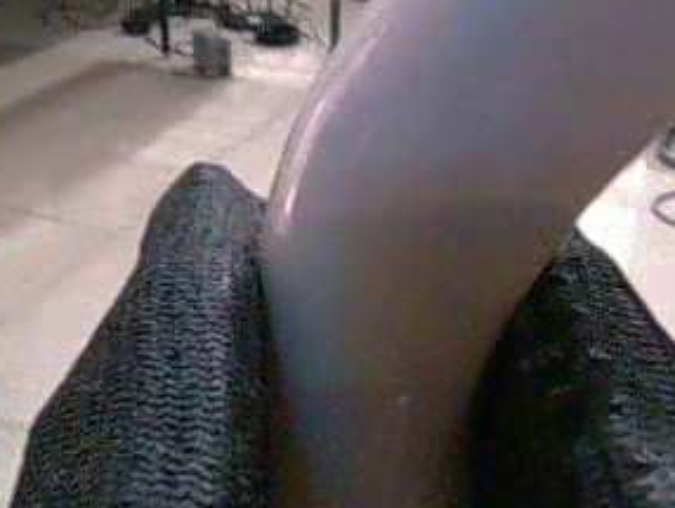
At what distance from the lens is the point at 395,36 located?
6.7 cm

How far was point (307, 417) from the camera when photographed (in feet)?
0.260

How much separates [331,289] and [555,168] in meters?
0.019

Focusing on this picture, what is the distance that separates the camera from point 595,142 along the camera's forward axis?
67mm

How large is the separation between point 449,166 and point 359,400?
0.020 metres

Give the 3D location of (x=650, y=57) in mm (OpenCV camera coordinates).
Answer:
(21, -13, 65)

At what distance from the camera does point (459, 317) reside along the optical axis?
2.76 inches

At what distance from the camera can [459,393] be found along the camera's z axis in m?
0.074

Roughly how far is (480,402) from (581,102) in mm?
25

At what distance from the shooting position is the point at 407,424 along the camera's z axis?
0.248ft

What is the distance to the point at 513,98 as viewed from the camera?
0.065 meters

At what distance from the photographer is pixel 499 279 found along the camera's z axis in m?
0.070

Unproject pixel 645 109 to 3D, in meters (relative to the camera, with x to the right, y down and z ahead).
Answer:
(0.021, -0.010, 0.067)

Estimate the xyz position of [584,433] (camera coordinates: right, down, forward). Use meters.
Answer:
(0.016, 0.011, 0.064)

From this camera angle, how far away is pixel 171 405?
0.205 ft
